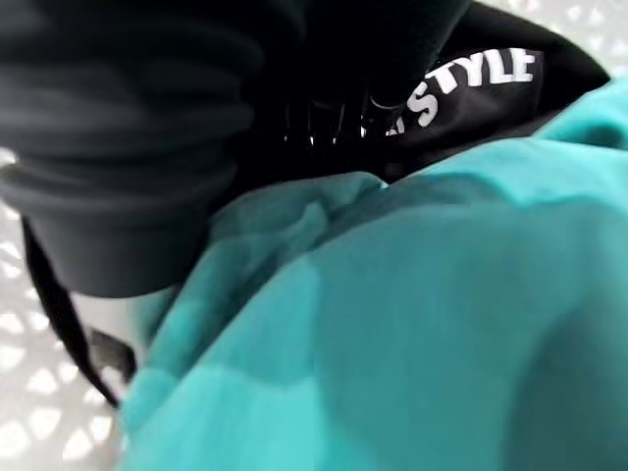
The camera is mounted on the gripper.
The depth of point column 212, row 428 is 6cm.
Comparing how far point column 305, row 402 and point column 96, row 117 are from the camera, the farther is point column 96, row 117.
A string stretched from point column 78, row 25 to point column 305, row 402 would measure 9cm.
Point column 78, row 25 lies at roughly 7cm from the camera.
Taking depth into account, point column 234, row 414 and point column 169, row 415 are 2cm apart.
